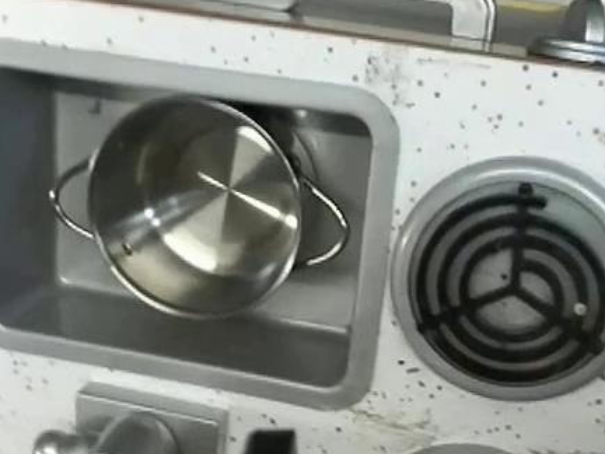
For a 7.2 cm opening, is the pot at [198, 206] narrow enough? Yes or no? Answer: No
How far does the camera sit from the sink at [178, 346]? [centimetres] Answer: 61.7 cm
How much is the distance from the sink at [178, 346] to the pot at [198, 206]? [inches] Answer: 3.4 in
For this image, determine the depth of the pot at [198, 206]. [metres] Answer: 0.594 m
